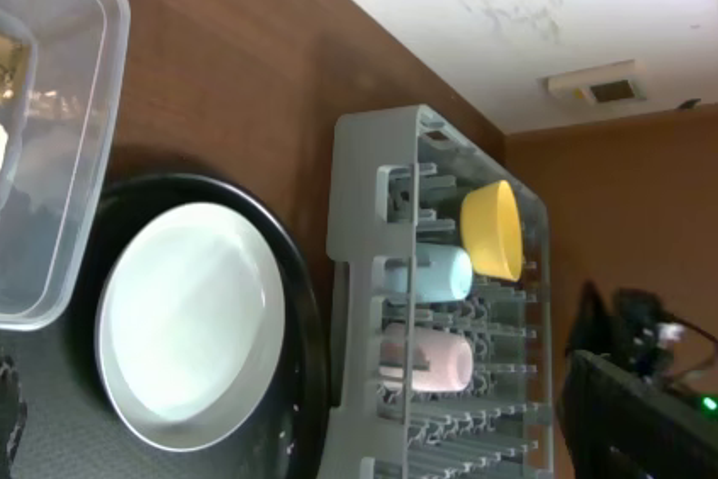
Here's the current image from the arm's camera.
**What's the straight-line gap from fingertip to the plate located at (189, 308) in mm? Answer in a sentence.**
The plate located at (189, 308) sits 365 mm from the gripper's fingertips.

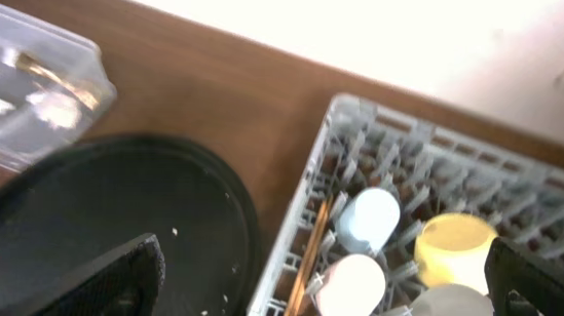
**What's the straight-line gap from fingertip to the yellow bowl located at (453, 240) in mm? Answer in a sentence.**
The yellow bowl located at (453, 240) sits 373 mm from the gripper's fingertips.

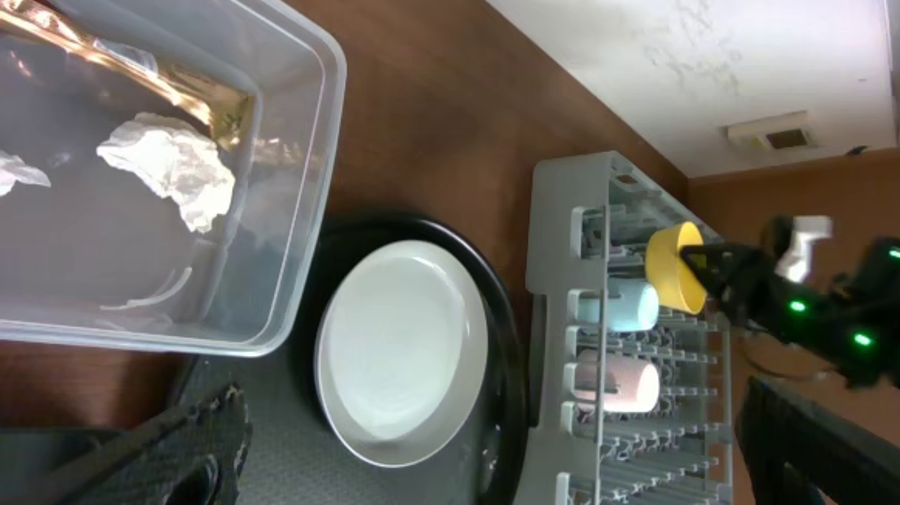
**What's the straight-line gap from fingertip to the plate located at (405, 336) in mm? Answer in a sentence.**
The plate located at (405, 336) sits 367 mm from the gripper's fingertips.

